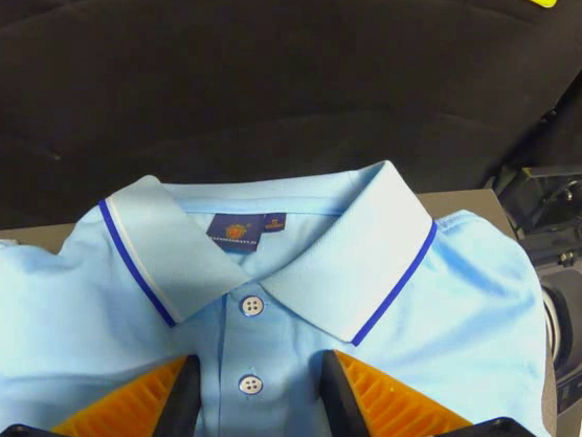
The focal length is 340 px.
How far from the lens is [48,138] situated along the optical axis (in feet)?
1.791

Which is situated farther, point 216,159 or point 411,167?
point 411,167

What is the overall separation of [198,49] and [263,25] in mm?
120

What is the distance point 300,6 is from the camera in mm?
453

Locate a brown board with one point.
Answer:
(25,239)

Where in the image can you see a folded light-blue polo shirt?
[255, 331]

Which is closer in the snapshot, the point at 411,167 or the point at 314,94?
the point at 314,94

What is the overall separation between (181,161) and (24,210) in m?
0.485

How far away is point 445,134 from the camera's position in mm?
797

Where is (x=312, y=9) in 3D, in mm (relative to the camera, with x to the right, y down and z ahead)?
(44, -400, 460)

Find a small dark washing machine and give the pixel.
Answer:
(580, 300)

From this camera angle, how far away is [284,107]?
0.646 meters

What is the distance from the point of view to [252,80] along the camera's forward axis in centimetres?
57.3

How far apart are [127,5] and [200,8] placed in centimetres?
11.9

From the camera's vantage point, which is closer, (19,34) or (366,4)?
(19,34)

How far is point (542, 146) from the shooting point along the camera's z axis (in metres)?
0.836

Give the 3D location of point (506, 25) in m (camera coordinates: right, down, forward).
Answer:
(0.489, -0.483, 0.495)

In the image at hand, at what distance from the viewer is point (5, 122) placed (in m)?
0.462

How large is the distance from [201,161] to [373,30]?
19.04 inches

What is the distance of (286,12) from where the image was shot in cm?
45.8
